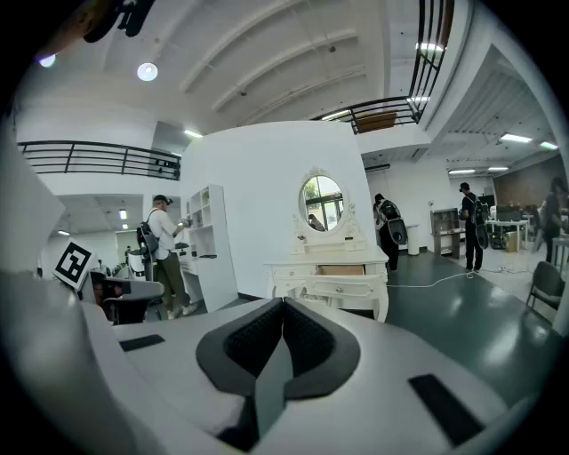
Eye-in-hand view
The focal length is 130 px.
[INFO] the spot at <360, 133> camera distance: 7.2 feet
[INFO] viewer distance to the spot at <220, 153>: 6.5 feet
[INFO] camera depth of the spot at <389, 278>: 6.4 feet
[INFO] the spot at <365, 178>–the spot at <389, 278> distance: 6.5 feet
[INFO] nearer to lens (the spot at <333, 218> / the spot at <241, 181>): the spot at <333, 218>
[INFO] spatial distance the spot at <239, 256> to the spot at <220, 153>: 5.8 feet
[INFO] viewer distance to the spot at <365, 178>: 3.5 feet
